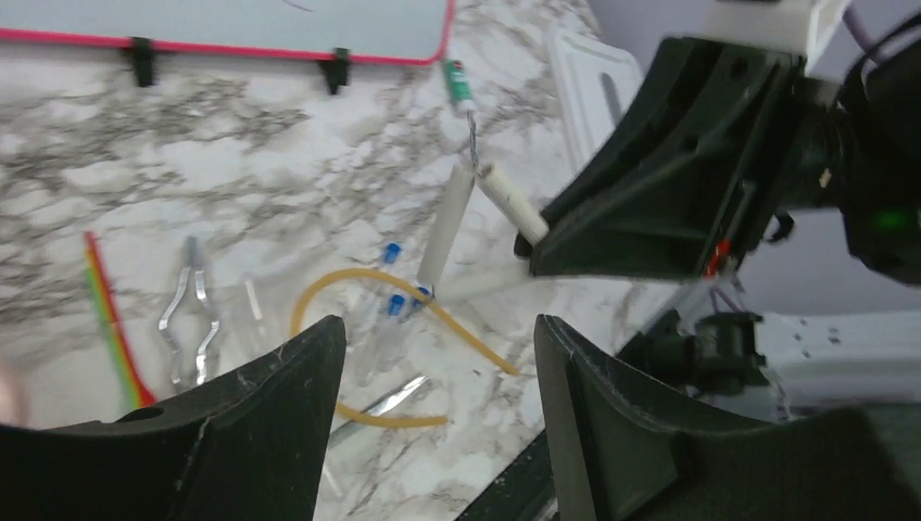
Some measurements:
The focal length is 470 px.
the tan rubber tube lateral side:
Left
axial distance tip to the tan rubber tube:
6.8 cm
